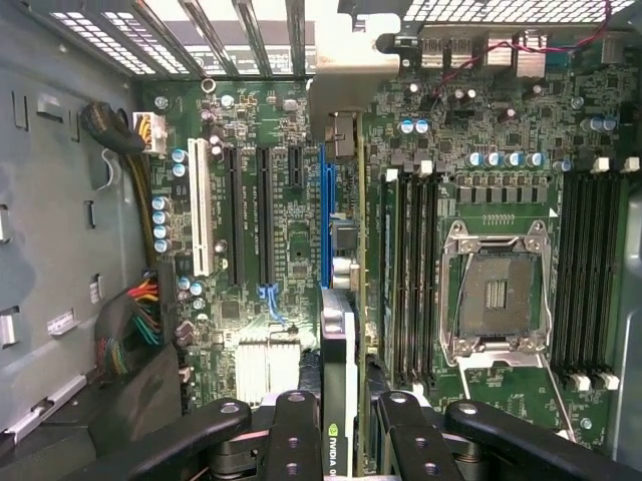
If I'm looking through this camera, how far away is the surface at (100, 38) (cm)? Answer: about 18.0 centimeters
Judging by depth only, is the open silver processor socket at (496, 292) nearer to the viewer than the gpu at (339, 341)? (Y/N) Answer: N
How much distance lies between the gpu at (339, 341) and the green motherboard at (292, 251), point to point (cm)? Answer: about 13.9 centimeters
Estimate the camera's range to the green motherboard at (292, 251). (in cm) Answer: about 26.5 centimeters
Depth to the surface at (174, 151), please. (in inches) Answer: about 9.8 inches
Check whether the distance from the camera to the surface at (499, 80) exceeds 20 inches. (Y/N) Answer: N
